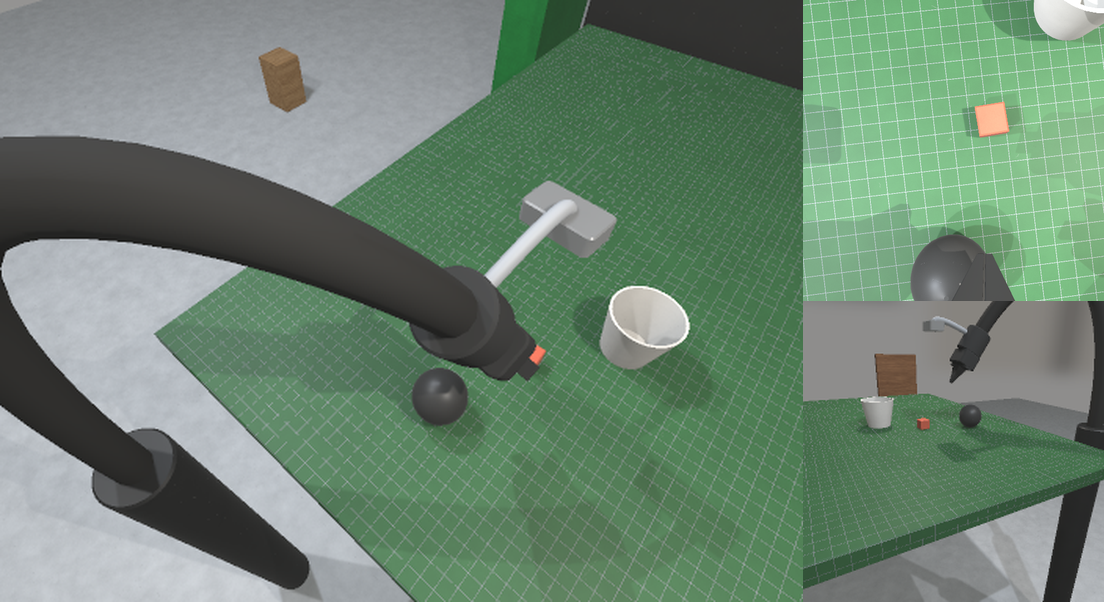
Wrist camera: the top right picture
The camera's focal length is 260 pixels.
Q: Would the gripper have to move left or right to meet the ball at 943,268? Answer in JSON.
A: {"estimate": "left"}
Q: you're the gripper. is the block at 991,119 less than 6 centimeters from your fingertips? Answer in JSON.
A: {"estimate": false}
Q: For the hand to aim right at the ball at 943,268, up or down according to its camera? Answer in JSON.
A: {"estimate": "down"}
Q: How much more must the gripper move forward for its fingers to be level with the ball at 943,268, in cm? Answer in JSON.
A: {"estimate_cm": 3.7}
